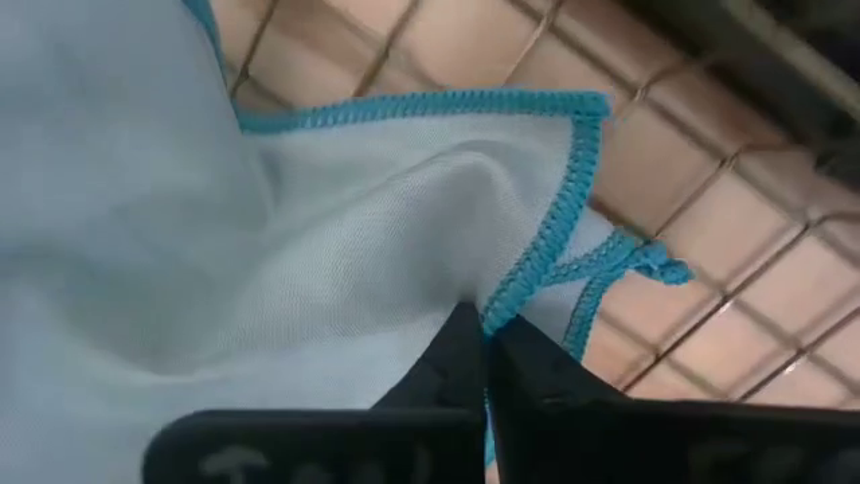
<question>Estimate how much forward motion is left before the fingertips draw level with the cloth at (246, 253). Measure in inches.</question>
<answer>0.5 inches more.</answer>
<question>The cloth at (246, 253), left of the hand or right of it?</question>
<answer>Should be left.</answer>
